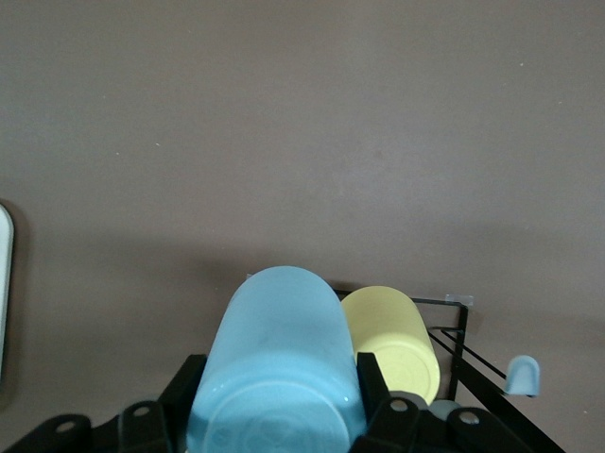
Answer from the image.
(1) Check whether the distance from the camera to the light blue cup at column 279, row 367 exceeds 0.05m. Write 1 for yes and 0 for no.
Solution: 1
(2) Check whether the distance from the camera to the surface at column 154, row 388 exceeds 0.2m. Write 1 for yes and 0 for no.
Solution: 1
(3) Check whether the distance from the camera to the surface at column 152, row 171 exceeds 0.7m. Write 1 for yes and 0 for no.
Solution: 0
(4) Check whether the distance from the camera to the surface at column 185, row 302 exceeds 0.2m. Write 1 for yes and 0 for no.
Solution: 1
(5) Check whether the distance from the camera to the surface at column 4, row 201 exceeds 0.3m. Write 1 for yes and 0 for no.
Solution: 1
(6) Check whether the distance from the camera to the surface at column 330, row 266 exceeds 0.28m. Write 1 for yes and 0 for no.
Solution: 1
